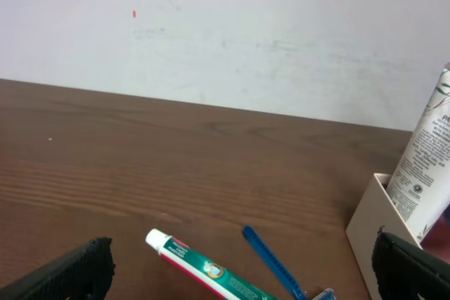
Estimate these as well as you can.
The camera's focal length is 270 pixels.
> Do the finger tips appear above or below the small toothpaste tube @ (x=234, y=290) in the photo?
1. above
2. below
1. above
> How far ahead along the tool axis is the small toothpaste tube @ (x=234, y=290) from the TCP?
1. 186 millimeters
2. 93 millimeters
2. 93 millimeters
